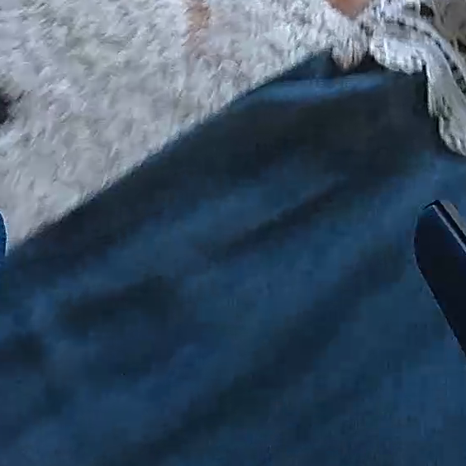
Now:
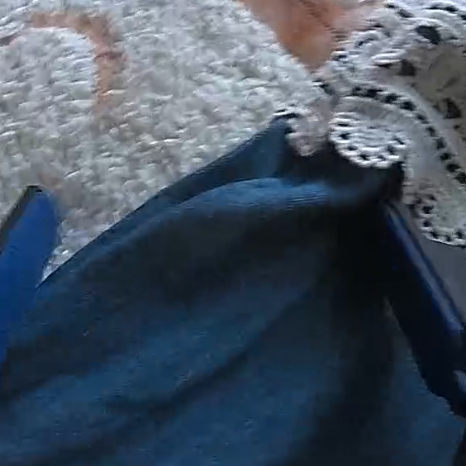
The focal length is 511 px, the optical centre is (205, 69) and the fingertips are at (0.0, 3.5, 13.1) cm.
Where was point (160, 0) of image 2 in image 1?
out of view
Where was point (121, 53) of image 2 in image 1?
[207, 6]
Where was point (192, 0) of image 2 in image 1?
out of view
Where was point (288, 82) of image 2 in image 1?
[334, 26]
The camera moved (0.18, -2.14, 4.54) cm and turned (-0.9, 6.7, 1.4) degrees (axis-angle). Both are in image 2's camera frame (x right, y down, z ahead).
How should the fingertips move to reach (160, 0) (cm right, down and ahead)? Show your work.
Same point in image 1: out of view, so can't triangulate
Depth by eye ≈ 15.4 cm
Right of the camera = (x − centre x) × depth / focal length = (160 − 205) × 15.4 / 511 = -1.4 cm
Down from the camera = (y − centre y) × depth / focal length = (0 − 69) × 15.4 / 511 = -2.1 cm
Offset = (right, down, depth) − fingertips = (-1.4, -2.1, 15.4) − (0.0, 3.5, 13.1) = (-1.4, -5.6, 2.3) cm
Between the fingers? no
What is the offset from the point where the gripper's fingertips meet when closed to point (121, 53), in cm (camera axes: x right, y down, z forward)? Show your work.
Same point in image 1: (207, 6)
Lens distortion: small
Corrected for the turn = (207, 6) rotated by (0.9, -6.7, -1.4) degrees = (145, -2)
Shift in y = -2 − 53 = -55 px
Pixels from centre = -2 − 69 = -71 px
Depth = (focal length × move down − pixels from centre × move ahead) / shift = (511 × (-2.14) − (-71) × 4.54) / (-55) = (-1093.54 − (-322.34)) / (-55) = -771.2 / (-55) = 14.0 cm
Right of the camera = (x − centre x) × depth / focal length = (121 − 205) × 14.0 / 511 = -2.3 cm
Down from the camera = (y − centre y) × depth / focal length = (53 − 69) × 14.0 / 511 = -0.4 cm
Offset = (right, down, depth) − fingertips = (-2.3, -0.4, 14.0) − (0.0, 3.5, 13.1) = (-2.3, -3.9, 0.9) cm
Between the fingers? no
